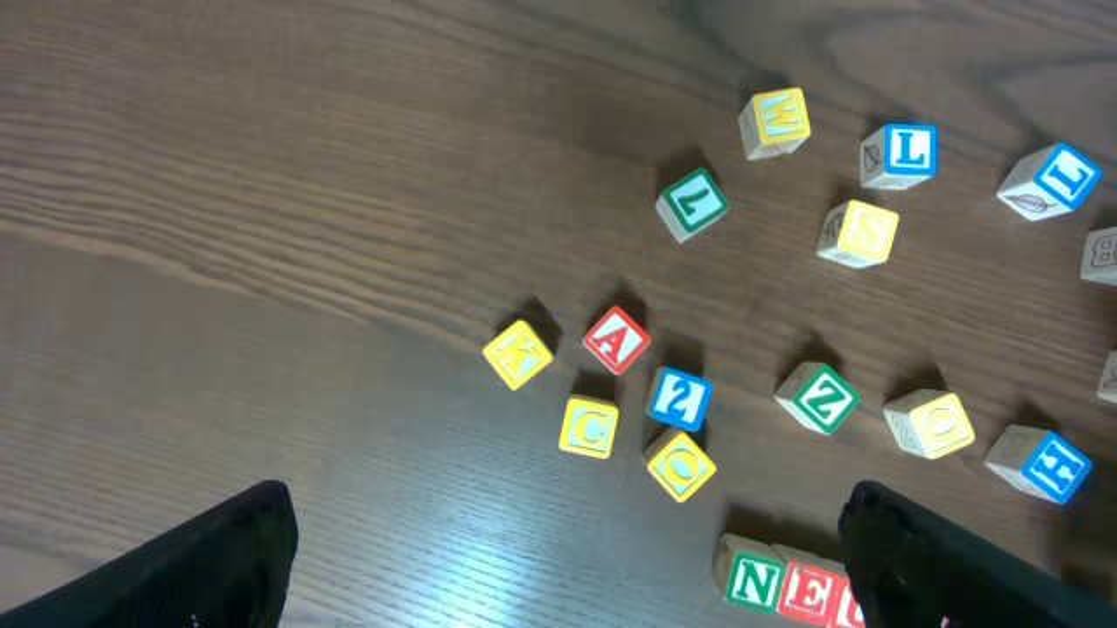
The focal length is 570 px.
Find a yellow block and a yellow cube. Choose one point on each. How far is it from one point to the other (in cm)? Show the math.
Yellow block: pixel (681, 468), depth ~ 32.2 cm
Yellow cube: pixel (517, 354), depth ~ 32.7 cm
Difference in the image plane ~ 11.3 cm
Depth difference = 32.7 - 32.2 = 0.5 cm
Straight-line distance = sqrt(difference in the image plane**2 + depth difference**2) = sqrt(11.3**2 + 0.5**2) = 11.3 cm
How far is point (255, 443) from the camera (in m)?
0.36
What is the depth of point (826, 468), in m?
0.35
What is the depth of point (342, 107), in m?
0.37
